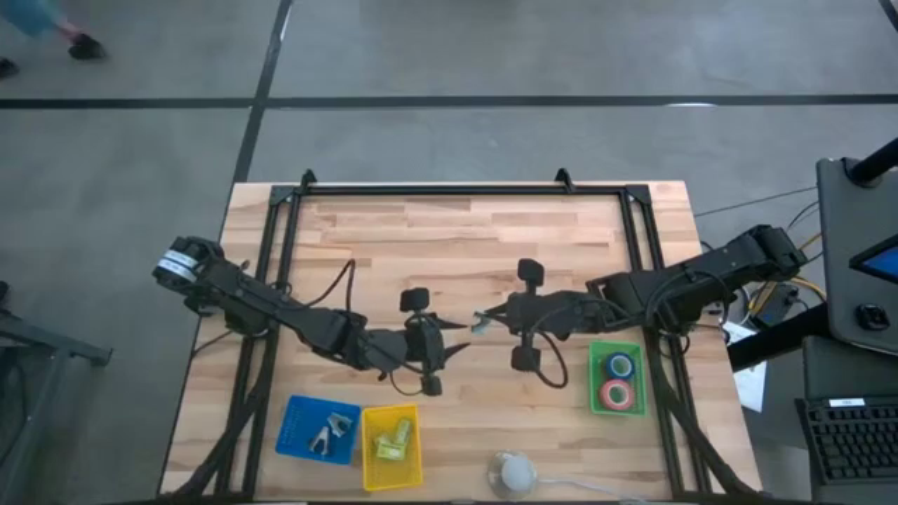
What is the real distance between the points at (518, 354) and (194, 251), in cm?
53.3
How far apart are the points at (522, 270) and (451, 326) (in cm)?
15.9
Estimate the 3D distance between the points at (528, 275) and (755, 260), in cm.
32.9
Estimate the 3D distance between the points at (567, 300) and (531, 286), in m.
0.145
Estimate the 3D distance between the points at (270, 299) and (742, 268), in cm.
69.6
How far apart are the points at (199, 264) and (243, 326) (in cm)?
23.3
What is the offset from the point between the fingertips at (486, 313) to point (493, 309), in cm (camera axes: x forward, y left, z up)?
-1.6, -1.1, 1.0
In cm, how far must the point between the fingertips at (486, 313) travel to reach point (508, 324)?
6.7
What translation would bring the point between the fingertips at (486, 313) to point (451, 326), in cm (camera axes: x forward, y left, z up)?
-3.3, 6.4, -1.8
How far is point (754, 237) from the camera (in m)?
0.657
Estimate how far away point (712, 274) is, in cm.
64.7
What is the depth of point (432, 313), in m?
0.774
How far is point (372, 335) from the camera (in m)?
0.652
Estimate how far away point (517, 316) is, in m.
0.693
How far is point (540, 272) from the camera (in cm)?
79.0
